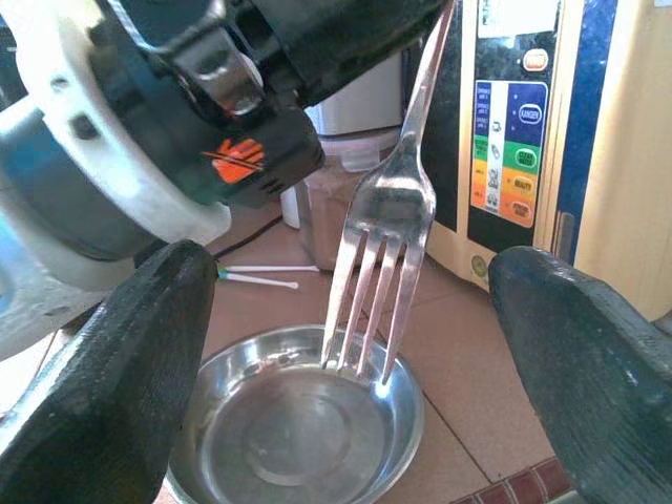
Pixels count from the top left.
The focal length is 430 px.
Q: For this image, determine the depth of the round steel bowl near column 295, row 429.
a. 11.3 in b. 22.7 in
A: a. 11.3 in
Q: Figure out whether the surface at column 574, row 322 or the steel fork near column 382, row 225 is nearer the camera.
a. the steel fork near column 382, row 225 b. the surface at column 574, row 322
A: b. the surface at column 574, row 322
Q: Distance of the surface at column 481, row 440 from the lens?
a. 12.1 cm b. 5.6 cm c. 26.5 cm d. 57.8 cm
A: c. 26.5 cm
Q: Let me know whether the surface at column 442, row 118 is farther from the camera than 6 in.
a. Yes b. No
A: a. Yes
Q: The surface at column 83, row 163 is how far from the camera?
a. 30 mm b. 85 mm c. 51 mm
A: b. 85 mm
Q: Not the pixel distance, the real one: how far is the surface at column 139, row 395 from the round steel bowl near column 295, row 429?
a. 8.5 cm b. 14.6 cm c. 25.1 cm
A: c. 25.1 cm
